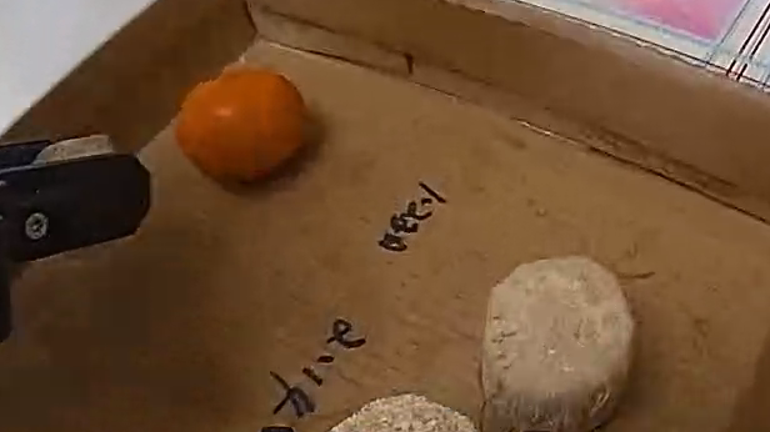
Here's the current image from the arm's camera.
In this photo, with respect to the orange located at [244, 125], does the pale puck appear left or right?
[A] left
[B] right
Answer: [B]
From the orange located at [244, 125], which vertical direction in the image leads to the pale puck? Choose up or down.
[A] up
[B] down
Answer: [B]
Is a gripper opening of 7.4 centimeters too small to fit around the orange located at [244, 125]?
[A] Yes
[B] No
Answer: [B]
